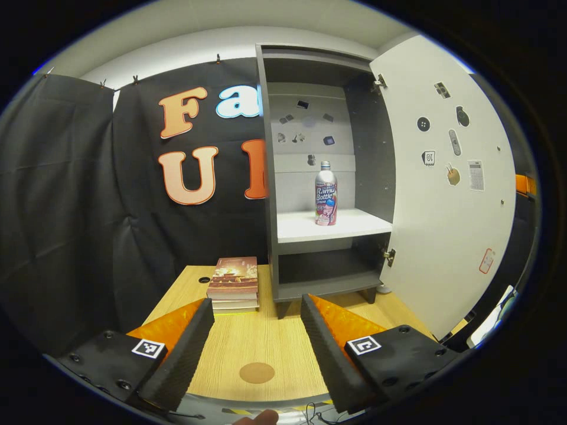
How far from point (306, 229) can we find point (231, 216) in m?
0.508

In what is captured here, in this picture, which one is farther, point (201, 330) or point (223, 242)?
point (223, 242)

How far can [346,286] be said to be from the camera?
0.530m

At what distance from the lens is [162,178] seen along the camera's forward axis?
83.9 centimetres

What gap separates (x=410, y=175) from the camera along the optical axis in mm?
405

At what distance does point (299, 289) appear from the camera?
0.534 metres

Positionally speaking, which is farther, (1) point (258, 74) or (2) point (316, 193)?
(2) point (316, 193)

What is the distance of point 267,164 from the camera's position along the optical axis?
402mm

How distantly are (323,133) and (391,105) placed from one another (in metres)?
0.347

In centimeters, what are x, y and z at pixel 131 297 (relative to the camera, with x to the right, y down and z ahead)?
(-81.9, 54.4, 69.7)

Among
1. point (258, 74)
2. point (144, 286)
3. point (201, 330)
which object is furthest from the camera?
point (144, 286)

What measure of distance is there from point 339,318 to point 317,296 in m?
0.449

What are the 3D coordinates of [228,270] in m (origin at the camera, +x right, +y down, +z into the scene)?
(-0.210, 0.258, 0.697)

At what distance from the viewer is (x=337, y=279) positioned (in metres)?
0.574

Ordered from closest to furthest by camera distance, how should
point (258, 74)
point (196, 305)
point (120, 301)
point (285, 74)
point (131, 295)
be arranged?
point (196, 305) → point (258, 74) → point (285, 74) → point (120, 301) → point (131, 295)

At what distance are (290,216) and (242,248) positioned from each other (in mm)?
415

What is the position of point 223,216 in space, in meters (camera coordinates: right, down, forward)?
(-0.295, 0.025, 0.911)

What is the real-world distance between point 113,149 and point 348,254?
1315 mm

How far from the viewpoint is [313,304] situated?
0.127 meters

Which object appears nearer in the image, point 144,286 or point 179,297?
point 179,297

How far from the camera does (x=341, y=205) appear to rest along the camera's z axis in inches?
30.67

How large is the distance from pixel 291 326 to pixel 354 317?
543 mm

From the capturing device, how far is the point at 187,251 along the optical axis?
0.950 m
